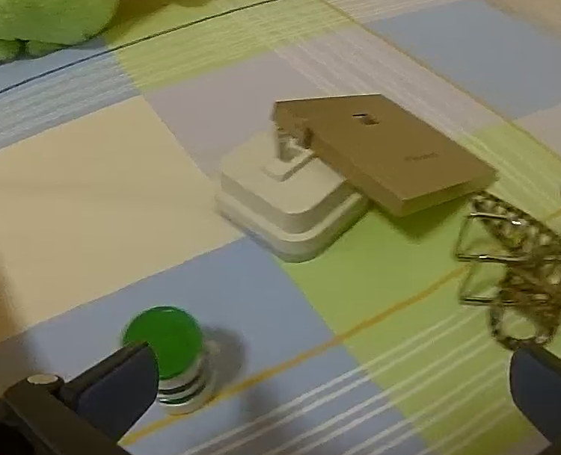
Camera-to-spot at pixel (x=194, y=56) range?
[A] 172 millimetres
[B] 379 millimetres
=> [B] 379 millimetres
Is it the tan flat panel at (x=389, y=152) or the checked cloth at (x=231, y=51) that's closer to the camera?
[A] the tan flat panel
[B] the checked cloth
=> [A] the tan flat panel
What's the depth of the spot at pixel (x=386, y=261) in this frame?
[A] 253 millimetres
[B] 508 millimetres
=> [A] 253 millimetres
Tell me whether the spot at pixel (x=108, y=45) is closer to the camera than the spot at pixel (x=311, y=185).
[A] No
[B] Yes
=> [A] No
Quick one: how much further out is the spot at pixel (x=453, y=199) than the spot at pixel (x=294, y=388)?
[A] 209 millimetres
[B] 114 millimetres
[C] 382 millimetres
[D] 62 millimetres
=> [D] 62 millimetres
The spot at pixel (x=537, y=69) is how far from the camera?
[A] 252 millimetres
[B] 358 millimetres
=> [B] 358 millimetres
How far do you reckon the tan flat panel at (x=389, y=152) is from the checked cloth at (x=231, y=51)?
[A] 171 millimetres
[B] 376 millimetres
[C] 824 millimetres
[D] 1808 millimetres
=> [A] 171 millimetres
How long would a straight line from the spot at pixel (x=386, y=261) to the spot at pixel (x=311, y=185) be?
[A] 49 millimetres
[B] 28 millimetres
=> [A] 49 millimetres
